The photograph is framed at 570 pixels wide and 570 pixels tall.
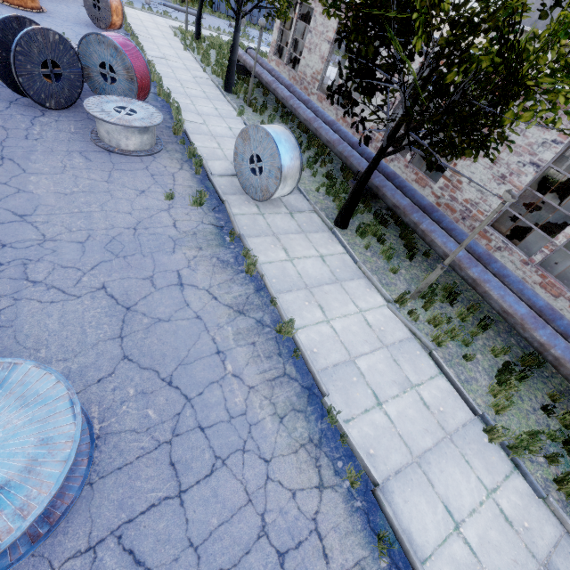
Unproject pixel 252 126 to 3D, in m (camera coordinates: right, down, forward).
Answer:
(-0.89, -4.35, 7.84)

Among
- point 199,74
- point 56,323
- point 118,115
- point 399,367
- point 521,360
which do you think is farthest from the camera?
point 199,74

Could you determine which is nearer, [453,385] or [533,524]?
[533,524]

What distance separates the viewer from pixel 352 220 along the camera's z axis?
392 inches

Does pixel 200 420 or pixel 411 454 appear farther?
pixel 411 454

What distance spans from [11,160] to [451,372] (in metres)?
11.7

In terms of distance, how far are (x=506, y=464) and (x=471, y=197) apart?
8702 mm

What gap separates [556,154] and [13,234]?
13873mm

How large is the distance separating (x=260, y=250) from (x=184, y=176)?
366 centimetres

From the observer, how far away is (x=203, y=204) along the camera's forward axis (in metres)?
7.94

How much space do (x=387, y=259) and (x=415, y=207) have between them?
190cm

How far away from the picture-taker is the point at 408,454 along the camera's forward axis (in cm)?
499

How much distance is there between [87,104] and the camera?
320 inches

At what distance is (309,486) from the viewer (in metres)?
4.23

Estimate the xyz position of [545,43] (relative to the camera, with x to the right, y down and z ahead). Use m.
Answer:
(3.37, -3.13, 3.68)

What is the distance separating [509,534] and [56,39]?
50.9 ft

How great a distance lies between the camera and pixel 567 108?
26.2 ft

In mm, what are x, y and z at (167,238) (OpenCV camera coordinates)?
(-2790, -1114, 6789)

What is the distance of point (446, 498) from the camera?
15.4 ft

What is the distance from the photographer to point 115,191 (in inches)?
289

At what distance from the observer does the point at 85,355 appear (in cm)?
454

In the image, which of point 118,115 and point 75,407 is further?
point 118,115

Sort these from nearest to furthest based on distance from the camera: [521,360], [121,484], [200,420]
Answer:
1. [121,484]
2. [200,420]
3. [521,360]
